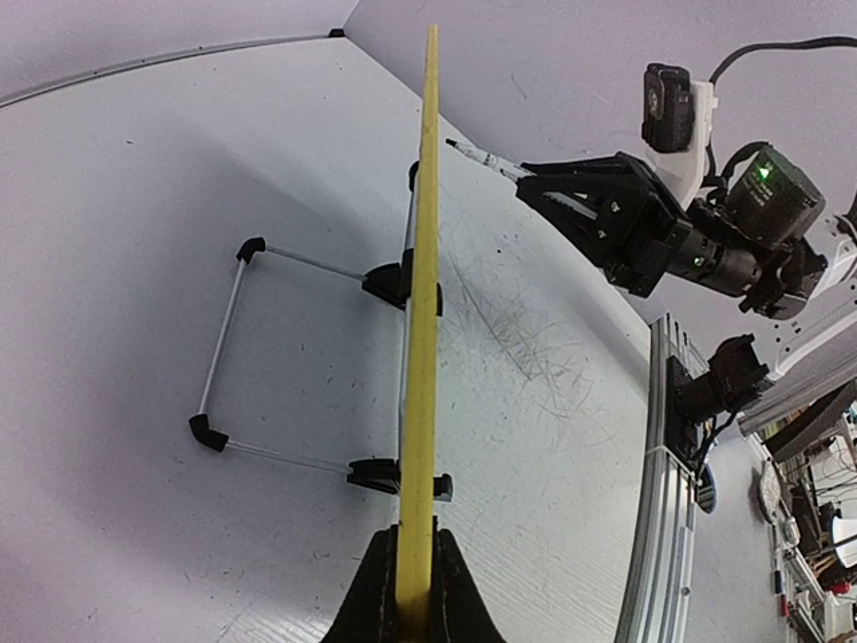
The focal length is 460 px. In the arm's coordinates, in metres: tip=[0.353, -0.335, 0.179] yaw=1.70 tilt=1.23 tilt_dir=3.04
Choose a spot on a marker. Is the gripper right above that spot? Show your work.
Marker: pixel (498, 164)
Spot straight below the gripper: (244, 587)
Error right in the picture ≈ 0.069 m
Error up in the picture ≈ 0.240 m
Picture right, in the arm's axes = (cos(yaw), sin(yaw)) = (cos(1.70), sin(1.70)) = (-0.129, 0.992)
Picture up, in the arm's axes = (-sin(yaw), cos(yaw)) = (-0.992, -0.129)
Move = error right × picture right + error up × picture up = 0.069 × (-0.129, 0.992) + 0.240 × (-0.992, -0.129) = (-0.247, 0.037) m
Target = tip + move = (0.353, -0.335) + (-0.247, 0.037) = (0.106, -0.298) m
Length of the move = √((-0.247)² + 0.037²) = 0.250 m
Lined up (within 0.02 m)? 0.250 ≥ 0.02, so no
